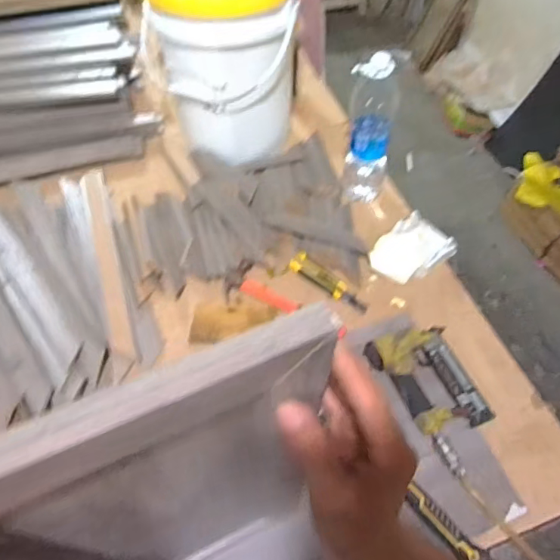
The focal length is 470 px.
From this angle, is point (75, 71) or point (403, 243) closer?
point (403, 243)

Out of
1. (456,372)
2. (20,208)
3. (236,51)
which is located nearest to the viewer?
(456,372)

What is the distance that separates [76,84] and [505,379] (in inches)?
44.09

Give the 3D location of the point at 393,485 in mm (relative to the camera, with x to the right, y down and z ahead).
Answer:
(67, 121, 270)

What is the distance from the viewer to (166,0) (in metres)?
0.84

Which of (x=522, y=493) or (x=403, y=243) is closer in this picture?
(x=522, y=493)

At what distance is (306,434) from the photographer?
26.5cm

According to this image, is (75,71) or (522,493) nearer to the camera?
(522,493)

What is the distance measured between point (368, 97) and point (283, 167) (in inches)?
10.07

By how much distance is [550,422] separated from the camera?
72.9cm

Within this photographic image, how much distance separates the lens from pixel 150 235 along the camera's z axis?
0.95m

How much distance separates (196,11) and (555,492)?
99.3 cm

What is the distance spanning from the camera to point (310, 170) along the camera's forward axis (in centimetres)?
106.8

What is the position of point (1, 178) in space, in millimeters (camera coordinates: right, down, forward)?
(-594, -217, 1035)

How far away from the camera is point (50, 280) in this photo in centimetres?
88.5

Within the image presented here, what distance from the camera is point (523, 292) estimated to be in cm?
193.9

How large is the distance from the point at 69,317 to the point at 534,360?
5.640 feet

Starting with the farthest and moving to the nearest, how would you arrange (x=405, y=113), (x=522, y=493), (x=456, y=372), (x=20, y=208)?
(x=405, y=113) → (x=20, y=208) → (x=456, y=372) → (x=522, y=493)

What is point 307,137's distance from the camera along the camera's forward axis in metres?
1.19

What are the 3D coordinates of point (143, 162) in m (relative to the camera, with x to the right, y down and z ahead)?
(-0.315, -0.273, 1.103)

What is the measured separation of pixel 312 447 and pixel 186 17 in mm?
842

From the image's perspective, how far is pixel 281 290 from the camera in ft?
2.98

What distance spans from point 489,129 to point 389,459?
8.596 feet
